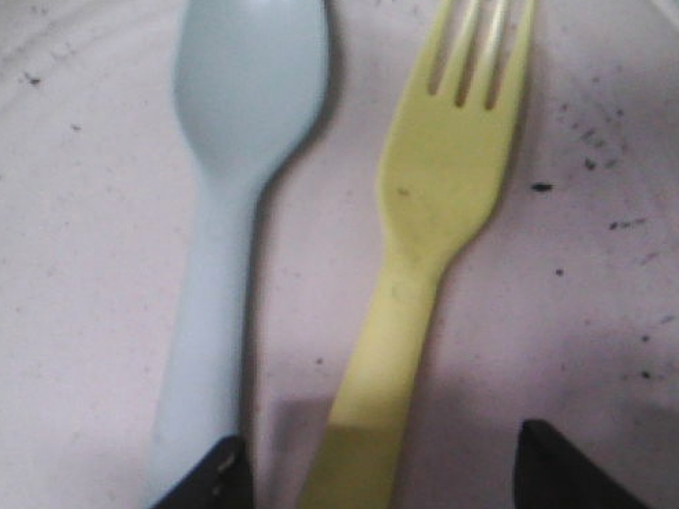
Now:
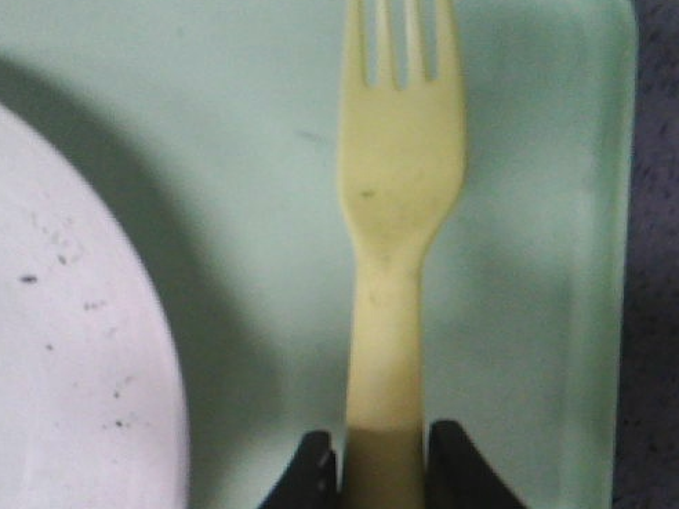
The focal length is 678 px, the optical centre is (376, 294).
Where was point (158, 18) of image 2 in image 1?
out of view
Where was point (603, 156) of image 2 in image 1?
out of view
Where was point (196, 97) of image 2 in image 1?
out of view
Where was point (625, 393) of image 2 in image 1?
out of view
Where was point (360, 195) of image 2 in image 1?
moved
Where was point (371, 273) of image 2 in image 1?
moved
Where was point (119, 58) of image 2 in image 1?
out of view
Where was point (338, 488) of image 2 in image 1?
on the gripper
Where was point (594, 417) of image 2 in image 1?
out of view
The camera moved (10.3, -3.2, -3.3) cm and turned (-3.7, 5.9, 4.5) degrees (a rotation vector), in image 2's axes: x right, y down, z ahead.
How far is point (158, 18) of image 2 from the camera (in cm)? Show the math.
Match in image 1: out of view, so can't triangulate
Estimated depth ≈ 17.9 cm
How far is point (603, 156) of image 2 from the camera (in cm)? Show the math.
Match in image 1: out of view, so can't triangulate
Estimated depth ≈ 18.0 cm
